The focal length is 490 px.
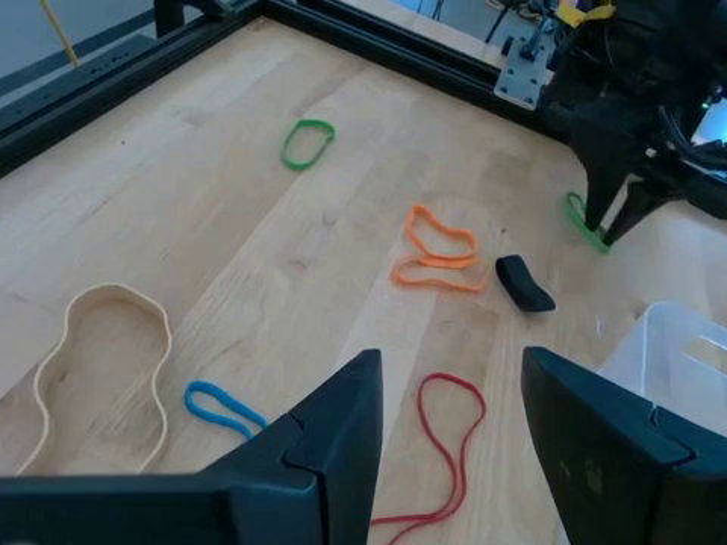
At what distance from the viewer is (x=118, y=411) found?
264mm

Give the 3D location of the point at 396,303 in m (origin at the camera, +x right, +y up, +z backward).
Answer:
(0.024, -0.022, -0.347)

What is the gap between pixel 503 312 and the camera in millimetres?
362

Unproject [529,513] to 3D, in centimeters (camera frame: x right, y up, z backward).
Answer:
(9.4, -13.7, -26.9)

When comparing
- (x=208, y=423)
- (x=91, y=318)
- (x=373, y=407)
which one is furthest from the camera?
(x=91, y=318)

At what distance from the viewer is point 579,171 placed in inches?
20.10

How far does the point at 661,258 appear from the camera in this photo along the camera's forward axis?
44.6cm

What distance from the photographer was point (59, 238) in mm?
325

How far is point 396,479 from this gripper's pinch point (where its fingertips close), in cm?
18.6

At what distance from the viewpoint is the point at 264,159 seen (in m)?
0.42

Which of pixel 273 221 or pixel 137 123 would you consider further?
pixel 137 123

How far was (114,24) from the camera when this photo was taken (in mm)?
2140

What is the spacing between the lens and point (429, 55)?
575mm

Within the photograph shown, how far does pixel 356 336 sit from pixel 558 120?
26.6 centimetres

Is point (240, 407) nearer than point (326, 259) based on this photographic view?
Yes

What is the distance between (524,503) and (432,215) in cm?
23.3

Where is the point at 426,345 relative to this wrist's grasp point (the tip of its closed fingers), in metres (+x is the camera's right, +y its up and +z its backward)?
(0.024, -0.029, -0.221)

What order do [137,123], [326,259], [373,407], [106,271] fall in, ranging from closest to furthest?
[373,407] → [106,271] → [326,259] → [137,123]

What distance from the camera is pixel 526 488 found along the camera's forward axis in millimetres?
278

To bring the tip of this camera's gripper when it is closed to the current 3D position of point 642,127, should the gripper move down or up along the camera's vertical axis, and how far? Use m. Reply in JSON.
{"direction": "up", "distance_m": 0.121}

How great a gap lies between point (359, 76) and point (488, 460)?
0.42 metres

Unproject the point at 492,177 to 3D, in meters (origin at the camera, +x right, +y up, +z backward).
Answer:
(0.126, 0.092, -0.469)

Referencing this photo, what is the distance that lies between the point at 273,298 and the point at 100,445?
4.92 inches

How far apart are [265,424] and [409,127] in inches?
13.13

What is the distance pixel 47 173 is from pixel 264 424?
0.784ft

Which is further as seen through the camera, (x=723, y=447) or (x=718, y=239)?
(x=718, y=239)

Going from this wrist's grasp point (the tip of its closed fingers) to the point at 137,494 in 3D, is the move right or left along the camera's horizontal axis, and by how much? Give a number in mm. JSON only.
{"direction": "left", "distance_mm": 35}
